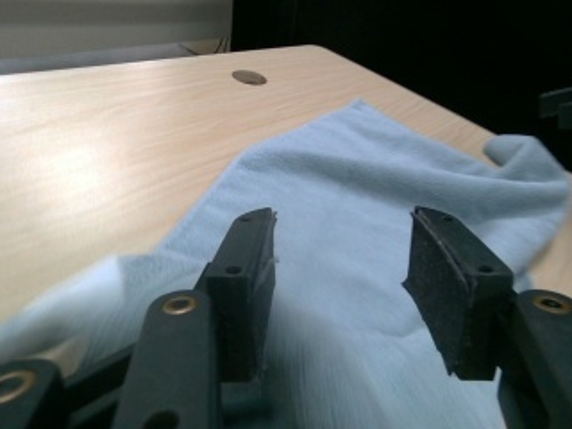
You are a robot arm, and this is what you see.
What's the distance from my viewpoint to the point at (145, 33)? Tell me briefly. About 164.6 cm from the camera.
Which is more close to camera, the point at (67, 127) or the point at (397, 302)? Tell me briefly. The point at (397, 302) is nearer the lens.
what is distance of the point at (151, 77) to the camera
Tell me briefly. 48.1 cm from the camera.
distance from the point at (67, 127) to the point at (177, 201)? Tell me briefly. Looks like 14.0 cm.
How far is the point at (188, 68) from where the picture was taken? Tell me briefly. 52.3 cm, roughly.
